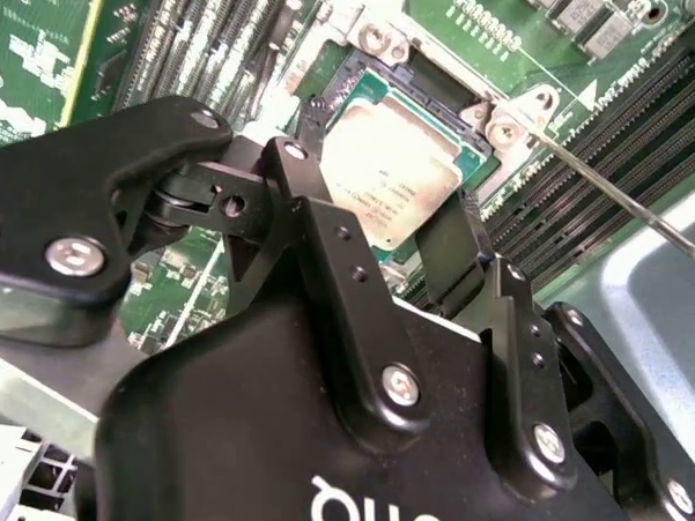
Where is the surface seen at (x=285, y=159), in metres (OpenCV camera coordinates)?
(-0.015, -0.024, 0.110)

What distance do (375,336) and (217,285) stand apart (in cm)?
12.9

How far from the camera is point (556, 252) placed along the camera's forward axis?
165 millimetres

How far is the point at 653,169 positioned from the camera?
0.142 m

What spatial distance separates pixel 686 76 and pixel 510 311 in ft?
0.287

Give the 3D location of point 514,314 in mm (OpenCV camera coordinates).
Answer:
(37, 12, 102)

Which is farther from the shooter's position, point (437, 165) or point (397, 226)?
point (397, 226)

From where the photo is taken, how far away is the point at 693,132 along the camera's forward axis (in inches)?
5.28

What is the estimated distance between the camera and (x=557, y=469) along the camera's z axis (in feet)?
0.230

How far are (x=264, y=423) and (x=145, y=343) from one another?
0.170 meters

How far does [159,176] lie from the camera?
92 millimetres

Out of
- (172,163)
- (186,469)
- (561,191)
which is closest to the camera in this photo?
(186,469)

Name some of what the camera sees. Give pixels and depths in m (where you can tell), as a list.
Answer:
- thin locking lever (633, 207)
- cpu (385, 158): 0.138 m

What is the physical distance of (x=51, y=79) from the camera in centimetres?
13.7

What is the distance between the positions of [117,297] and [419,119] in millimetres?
96

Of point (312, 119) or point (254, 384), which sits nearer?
point (254, 384)

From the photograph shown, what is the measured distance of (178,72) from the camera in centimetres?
13.0

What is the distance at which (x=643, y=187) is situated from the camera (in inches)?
5.78
